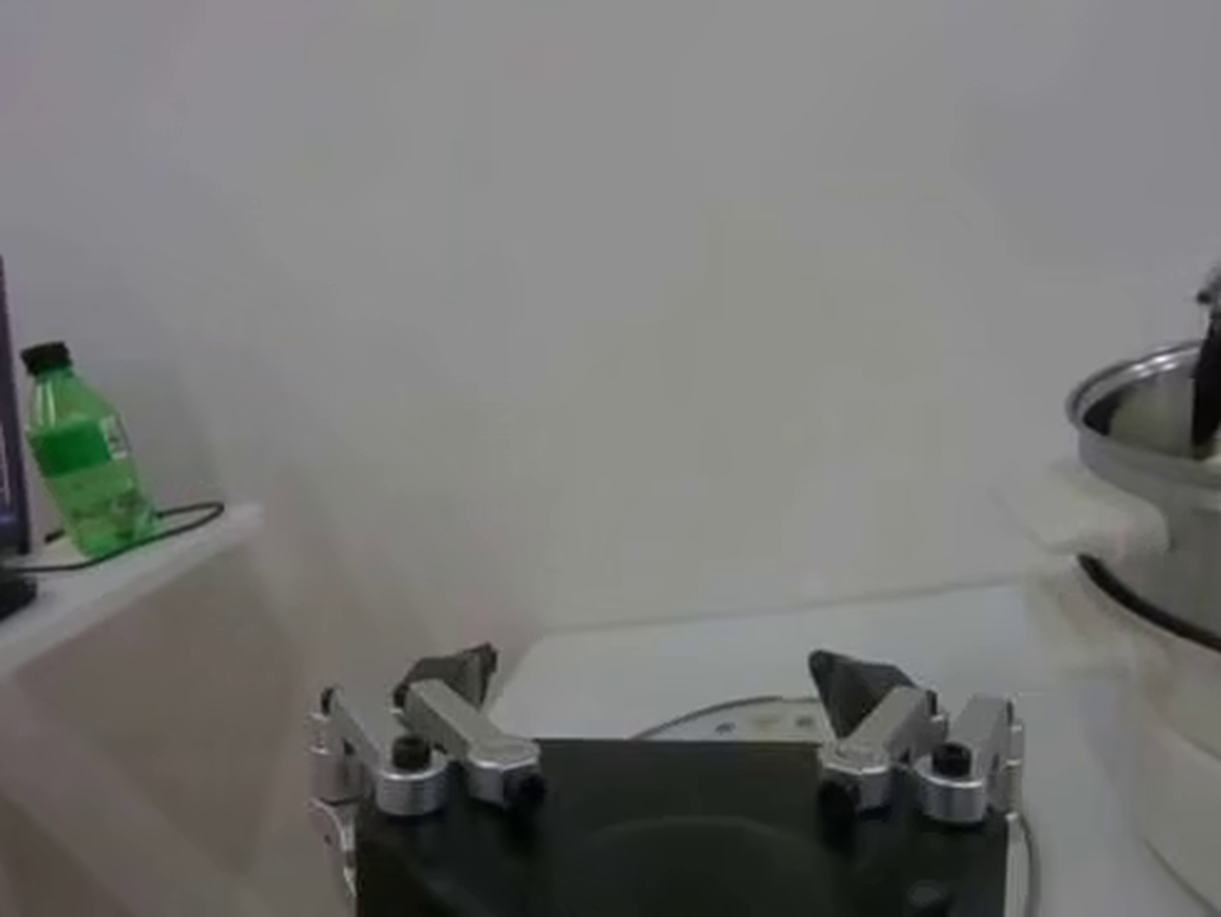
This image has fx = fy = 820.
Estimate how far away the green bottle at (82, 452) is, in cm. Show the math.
Real size ≈ 16.4 cm
Opposite edges: (42, 345), (119, 548)
Apparent size = √((119 - 42)² + (548 - 345)²) = 217 px
Distance from the camera = focal length × real size / apparent size = 820 × 16.4 / 217 = 62.0 cm
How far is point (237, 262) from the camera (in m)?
0.777
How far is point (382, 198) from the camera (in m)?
0.726
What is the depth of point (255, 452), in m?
0.837
